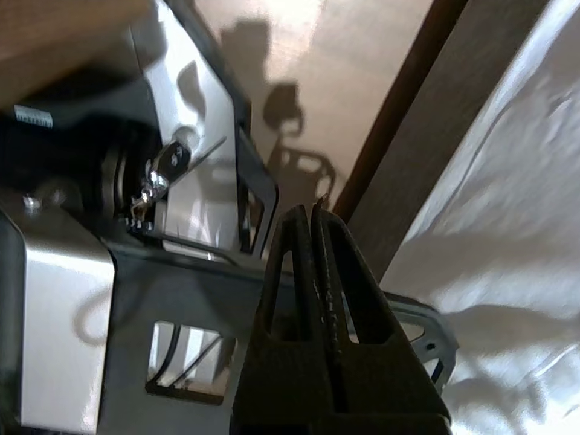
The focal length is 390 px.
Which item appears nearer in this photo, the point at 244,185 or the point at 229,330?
the point at 229,330

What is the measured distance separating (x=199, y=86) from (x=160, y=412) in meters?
0.37

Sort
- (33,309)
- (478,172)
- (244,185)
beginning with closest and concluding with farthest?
(33,309)
(478,172)
(244,185)

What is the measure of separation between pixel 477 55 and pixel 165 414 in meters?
0.50

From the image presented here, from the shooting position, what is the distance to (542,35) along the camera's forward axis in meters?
0.37

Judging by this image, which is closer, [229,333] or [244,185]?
[229,333]

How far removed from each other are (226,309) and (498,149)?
28.9 cm

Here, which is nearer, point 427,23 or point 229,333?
point 229,333

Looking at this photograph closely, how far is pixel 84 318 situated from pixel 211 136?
0.32 meters

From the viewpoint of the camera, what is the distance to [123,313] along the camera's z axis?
0.25m

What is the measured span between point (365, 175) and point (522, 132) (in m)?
0.47

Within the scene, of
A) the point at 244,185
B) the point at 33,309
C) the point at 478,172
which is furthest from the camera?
the point at 244,185

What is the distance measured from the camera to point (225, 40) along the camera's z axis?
68.7 centimetres

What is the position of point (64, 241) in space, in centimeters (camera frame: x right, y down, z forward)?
(-14.3, 1.6, 23.8)

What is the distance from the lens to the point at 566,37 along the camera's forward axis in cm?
34.2

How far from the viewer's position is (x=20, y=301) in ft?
0.82

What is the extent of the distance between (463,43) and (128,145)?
47.0cm

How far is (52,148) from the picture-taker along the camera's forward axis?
522 mm

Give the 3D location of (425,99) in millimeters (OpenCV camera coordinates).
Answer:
(196, -173, 585)

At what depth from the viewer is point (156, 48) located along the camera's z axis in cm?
46.3

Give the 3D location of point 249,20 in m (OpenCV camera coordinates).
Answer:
(-0.071, -0.341, 0.671)

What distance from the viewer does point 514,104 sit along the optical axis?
14.74 inches

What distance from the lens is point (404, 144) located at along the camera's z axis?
0.60 metres
